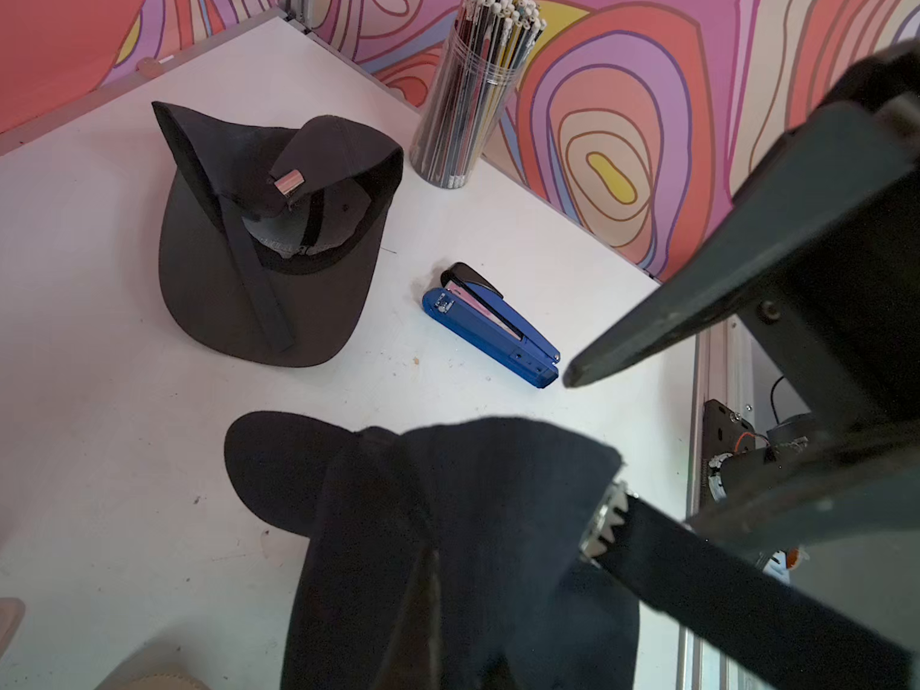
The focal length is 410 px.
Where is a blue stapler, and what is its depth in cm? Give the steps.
Position in the image: (468, 307)
Edges: (480, 349), (512, 308)
Span in pixels = √((512 − 480)² + (349 − 308)²) = 52 px
Real span ≈ 5.1 cm
Distance from the camera = focal length × real span ÷ span in pixels = 410 × 5.1 ÷ 52 = 40.2 cm
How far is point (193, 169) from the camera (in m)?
0.335
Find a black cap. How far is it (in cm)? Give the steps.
Position in the image: (227, 229)
Edges: (162, 229), (379, 247)
Span in pixels = √((379 − 162)² + (247 − 229)²) = 218 px
Real span ≈ 17.3 cm
Distance from the camera = focal length × real span ÷ span in pixels = 410 × 17.3 ÷ 218 = 32.5 cm
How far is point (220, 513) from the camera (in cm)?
28.5
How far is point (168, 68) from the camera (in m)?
0.452
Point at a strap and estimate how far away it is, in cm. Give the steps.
Position in the image: (267, 310)
Edges: (220, 196), (285, 350)
Span in pixels = √((285 − 220)² + (350 − 196)²) = 167 px
Real span ≈ 13.2 cm
Distance from the camera = focal length × real span ÷ span in pixels = 410 × 13.2 ÷ 167 = 32.4 cm
